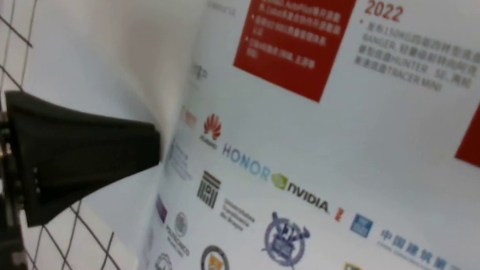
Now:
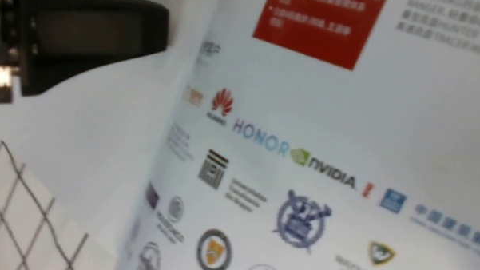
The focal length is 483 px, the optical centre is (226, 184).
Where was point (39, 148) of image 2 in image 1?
hidden
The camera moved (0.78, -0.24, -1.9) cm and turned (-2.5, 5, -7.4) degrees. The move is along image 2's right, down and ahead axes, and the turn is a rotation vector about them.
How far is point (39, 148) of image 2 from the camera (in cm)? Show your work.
Match in image 1: hidden, so can't triangulate
Depth ≈ 33.4 cm
